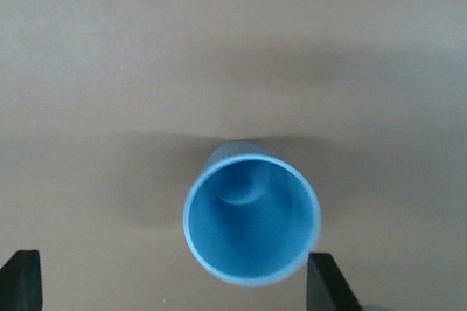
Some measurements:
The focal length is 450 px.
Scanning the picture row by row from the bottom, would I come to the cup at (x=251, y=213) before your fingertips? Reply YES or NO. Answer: NO.
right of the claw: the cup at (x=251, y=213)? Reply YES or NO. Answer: YES.
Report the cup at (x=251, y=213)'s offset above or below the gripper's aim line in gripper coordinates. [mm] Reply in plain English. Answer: For the arm to point straight at the cup at (x=251, y=213), its up/down shift in the tool frame is 38 mm down.
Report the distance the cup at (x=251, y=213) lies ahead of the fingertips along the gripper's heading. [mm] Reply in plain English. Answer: Ignoring sideways offset, the cup at (x=251, y=213) is ahead of the fingertips along the tool axis by 192 mm.
